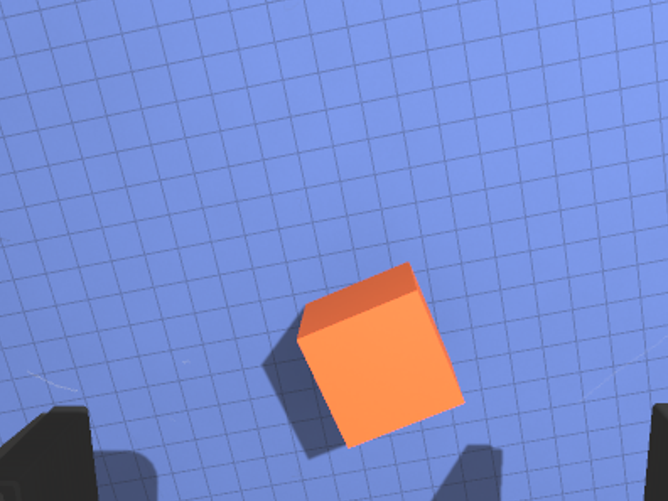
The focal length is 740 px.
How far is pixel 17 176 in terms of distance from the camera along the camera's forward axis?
0.594 ft

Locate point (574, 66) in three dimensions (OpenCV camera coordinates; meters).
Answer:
(0.055, -0.042, 0.171)

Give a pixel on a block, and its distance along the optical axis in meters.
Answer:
[378,356], 0.158 meters

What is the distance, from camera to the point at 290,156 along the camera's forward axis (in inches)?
6.99

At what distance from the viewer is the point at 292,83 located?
17.4 centimetres

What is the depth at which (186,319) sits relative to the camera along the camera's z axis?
0.187 metres

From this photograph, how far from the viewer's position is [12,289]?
0.613ft

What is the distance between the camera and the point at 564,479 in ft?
0.632

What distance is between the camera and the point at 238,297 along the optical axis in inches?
7.29

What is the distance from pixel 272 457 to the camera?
0.194 m

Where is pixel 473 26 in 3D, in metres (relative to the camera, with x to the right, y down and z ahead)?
(0.032, -0.051, 0.170)

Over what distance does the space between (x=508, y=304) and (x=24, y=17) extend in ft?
0.436
